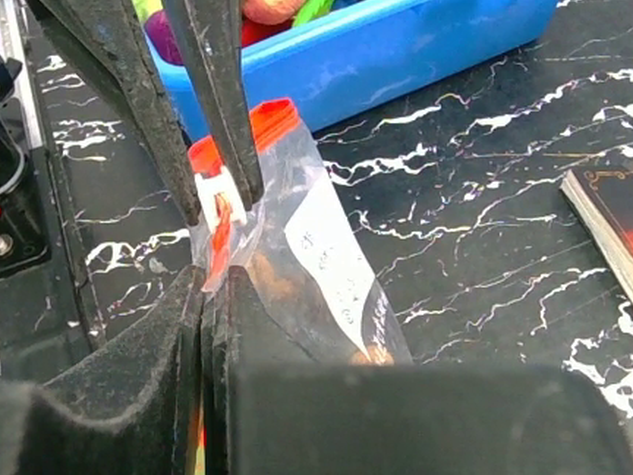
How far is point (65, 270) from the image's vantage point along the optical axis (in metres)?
0.46

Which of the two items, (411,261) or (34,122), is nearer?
(411,261)

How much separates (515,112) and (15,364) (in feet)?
1.40

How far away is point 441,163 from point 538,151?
0.07m

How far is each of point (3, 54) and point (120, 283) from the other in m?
0.33

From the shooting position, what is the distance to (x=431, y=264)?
0.45 meters

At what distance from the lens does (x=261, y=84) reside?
0.43 meters

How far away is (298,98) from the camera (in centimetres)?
46.7

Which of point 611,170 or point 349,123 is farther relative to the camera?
point 349,123

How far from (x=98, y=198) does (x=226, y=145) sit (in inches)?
15.03

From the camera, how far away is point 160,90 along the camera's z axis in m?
0.14

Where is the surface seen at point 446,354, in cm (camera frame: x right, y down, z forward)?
(7.9, 7.2, 41.3)

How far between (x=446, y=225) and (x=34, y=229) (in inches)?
12.22

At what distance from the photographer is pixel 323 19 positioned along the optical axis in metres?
0.41

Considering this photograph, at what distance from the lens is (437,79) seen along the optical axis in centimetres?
54.9

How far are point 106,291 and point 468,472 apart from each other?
0.44m

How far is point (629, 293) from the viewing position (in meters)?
0.43

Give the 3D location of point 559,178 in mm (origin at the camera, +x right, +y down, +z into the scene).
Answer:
(178, -45, 492)

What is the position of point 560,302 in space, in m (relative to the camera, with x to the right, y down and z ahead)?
(0.156, 0.041, 0.432)

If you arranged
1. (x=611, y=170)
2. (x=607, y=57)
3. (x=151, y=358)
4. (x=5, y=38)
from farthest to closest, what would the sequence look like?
(x=5, y=38)
(x=607, y=57)
(x=611, y=170)
(x=151, y=358)

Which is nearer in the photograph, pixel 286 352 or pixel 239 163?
pixel 286 352

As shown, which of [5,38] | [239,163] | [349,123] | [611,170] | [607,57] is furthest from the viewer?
[5,38]

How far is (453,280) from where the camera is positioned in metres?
0.44
